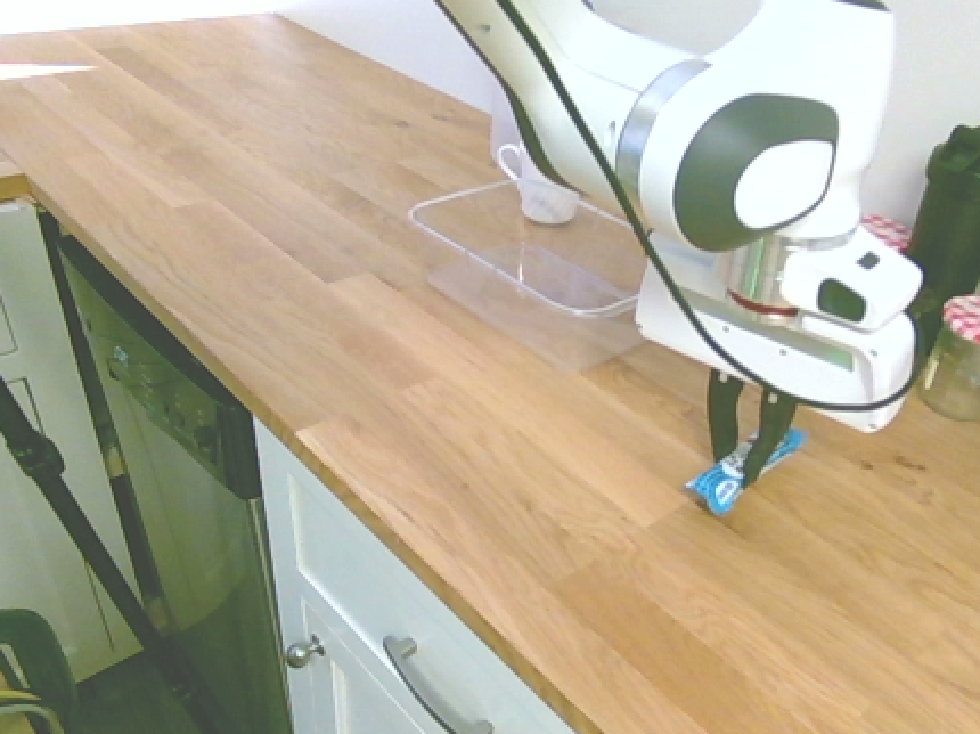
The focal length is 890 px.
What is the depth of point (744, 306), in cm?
58.3
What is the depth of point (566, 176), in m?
0.528
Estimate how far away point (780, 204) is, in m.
0.467
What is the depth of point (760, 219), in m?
0.464
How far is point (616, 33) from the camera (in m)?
0.503
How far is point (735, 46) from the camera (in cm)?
46.1
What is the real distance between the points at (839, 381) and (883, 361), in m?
0.038
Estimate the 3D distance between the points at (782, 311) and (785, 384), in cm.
5.6
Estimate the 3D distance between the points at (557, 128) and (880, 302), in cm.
21.4
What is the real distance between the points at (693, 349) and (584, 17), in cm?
24.2
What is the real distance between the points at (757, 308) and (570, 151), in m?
0.163
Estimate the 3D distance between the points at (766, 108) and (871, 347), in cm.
17.4
